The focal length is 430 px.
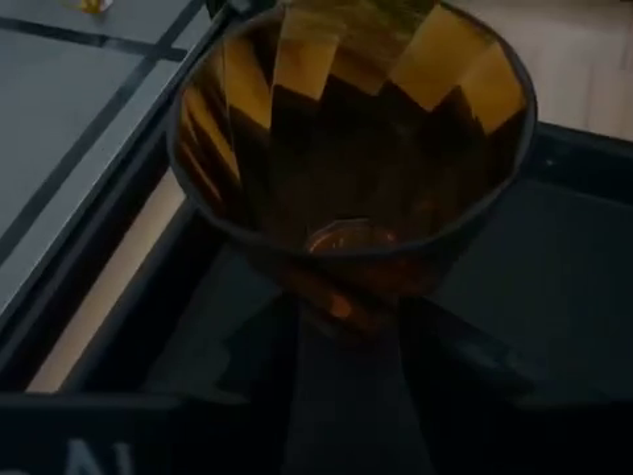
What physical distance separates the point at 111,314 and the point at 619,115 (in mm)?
265

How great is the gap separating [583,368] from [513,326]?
2.8 centimetres

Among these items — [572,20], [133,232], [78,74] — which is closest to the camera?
[133,232]

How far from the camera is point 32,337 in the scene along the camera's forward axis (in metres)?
0.184

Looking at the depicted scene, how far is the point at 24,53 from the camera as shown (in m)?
1.467

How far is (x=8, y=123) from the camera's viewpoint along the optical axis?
51.14 inches

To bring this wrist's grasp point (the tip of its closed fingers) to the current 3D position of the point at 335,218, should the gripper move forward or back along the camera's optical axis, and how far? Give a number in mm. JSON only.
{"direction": "forward", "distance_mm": 59}

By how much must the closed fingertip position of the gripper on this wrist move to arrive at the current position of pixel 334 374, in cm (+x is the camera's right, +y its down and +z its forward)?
(-0.3, 3.3, 5.7)

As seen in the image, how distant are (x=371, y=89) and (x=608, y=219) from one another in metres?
0.129

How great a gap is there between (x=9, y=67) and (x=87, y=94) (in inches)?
13.97

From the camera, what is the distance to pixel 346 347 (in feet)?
0.564

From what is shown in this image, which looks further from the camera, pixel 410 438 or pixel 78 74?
pixel 78 74

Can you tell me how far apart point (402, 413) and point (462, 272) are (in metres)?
0.064

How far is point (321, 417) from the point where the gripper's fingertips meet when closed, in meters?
0.069

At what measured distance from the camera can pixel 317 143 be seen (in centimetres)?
14.8

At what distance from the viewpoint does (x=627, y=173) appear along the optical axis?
17.9 centimetres

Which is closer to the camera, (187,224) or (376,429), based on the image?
(376,429)

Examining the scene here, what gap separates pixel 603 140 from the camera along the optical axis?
0.181 metres

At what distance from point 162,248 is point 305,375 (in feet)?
0.279

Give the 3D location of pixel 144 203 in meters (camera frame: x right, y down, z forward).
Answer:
(-0.088, -0.017, 0.218)

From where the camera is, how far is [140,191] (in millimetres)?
220

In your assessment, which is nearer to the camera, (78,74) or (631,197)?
(631,197)

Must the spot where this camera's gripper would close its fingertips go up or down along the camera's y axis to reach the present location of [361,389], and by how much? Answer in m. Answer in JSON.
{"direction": "down", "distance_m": 0.038}

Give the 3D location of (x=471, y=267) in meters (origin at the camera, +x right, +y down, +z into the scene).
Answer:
(0.066, 0.013, 0.183)

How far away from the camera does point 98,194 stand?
0.216m

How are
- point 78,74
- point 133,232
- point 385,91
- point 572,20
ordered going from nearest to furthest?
point 385,91, point 133,232, point 572,20, point 78,74

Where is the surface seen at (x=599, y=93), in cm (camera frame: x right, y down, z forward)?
(15.3, -7.8, 22.9)
